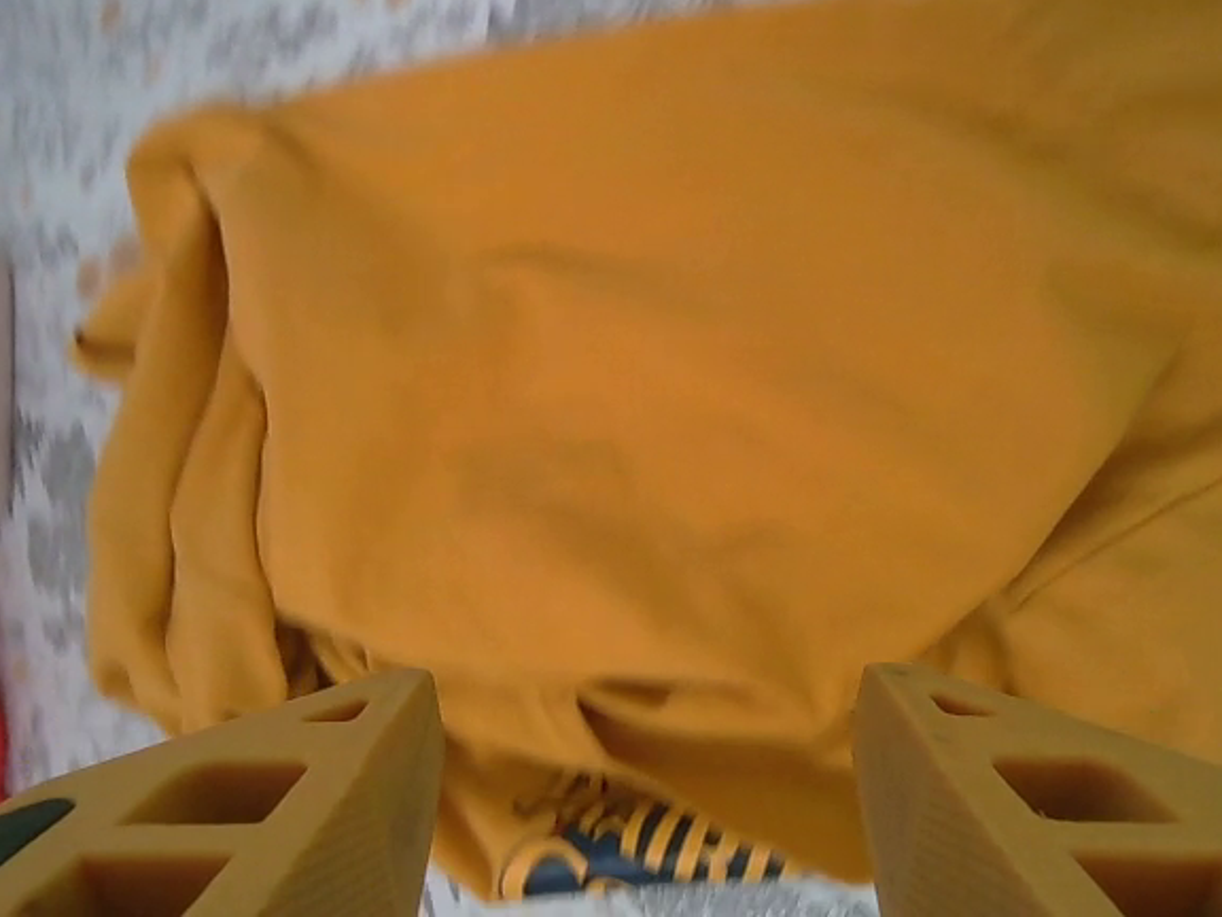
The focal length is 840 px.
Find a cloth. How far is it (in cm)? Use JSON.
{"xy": [643, 381], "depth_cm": 27.8}
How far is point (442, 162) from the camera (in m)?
0.34
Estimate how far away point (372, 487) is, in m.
0.30
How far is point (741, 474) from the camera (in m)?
0.26
